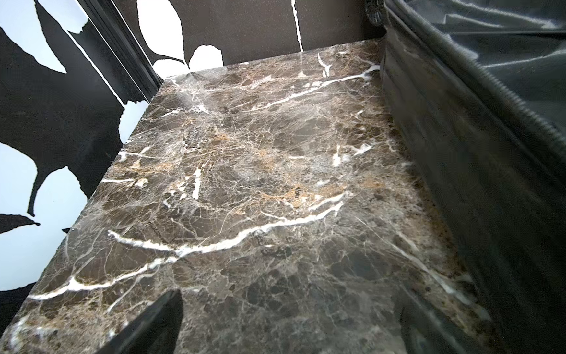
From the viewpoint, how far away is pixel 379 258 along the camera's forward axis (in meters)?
0.16

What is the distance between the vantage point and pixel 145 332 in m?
0.07

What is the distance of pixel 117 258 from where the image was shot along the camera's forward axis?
7.89 inches

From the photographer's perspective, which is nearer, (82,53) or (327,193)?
(327,193)

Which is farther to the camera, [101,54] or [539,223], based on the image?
[101,54]

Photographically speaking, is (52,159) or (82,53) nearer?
(52,159)

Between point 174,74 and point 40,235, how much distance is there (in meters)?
0.31

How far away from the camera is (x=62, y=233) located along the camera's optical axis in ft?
0.89

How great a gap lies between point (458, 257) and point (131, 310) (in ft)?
0.79

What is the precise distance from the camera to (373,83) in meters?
0.28

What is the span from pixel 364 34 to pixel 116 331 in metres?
0.47

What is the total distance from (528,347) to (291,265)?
125mm

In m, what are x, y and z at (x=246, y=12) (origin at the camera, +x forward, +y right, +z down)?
(0.354, -0.058, -0.251)

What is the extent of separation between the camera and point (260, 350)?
0.454ft

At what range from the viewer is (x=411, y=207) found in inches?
6.81

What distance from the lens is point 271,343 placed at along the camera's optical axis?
0.457 ft

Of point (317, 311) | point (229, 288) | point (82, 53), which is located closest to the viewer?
point (317, 311)

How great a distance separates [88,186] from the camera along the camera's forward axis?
12.10 inches

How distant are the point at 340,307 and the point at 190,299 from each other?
11.0 centimetres

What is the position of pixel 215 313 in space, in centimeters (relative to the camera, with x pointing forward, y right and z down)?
(15.6, -4.8, 9.1)

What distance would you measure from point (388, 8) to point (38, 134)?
39.6 centimetres

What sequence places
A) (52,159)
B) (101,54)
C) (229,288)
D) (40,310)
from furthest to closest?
(101,54), (52,159), (40,310), (229,288)

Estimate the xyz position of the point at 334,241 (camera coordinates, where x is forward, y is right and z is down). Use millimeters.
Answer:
(169, 40, 47)
